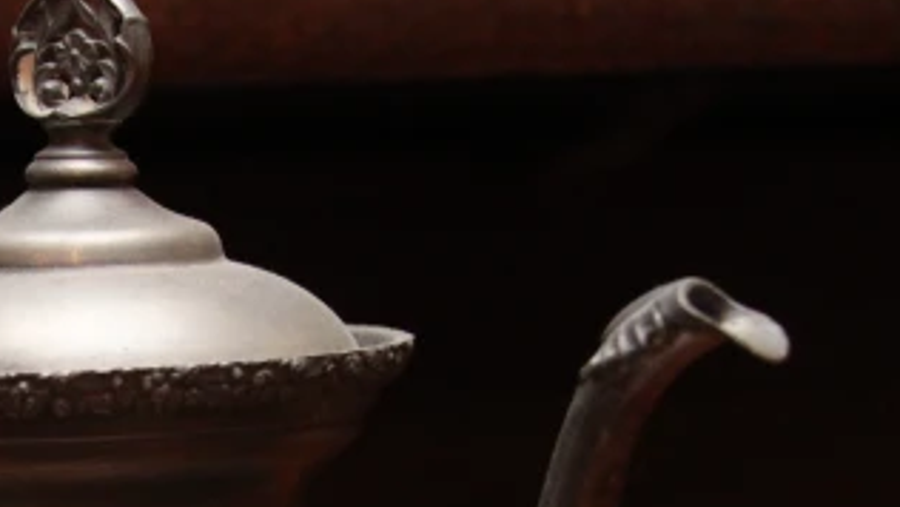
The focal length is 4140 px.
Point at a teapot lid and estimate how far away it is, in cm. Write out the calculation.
Location: (78, 237)
Edge pixels: (21, 374), (146, 27)
Size in the image = sqrt((146 - 21)^2 + (374 - 27)^2) = 369 px
Actual size: about 6.8 cm
Depth = focal length * actual size / size in the image = 4140 * 6.8 / 369 = 76.3 cm
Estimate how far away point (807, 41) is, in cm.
93.4
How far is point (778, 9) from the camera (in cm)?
93.0
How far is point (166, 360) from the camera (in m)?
0.74
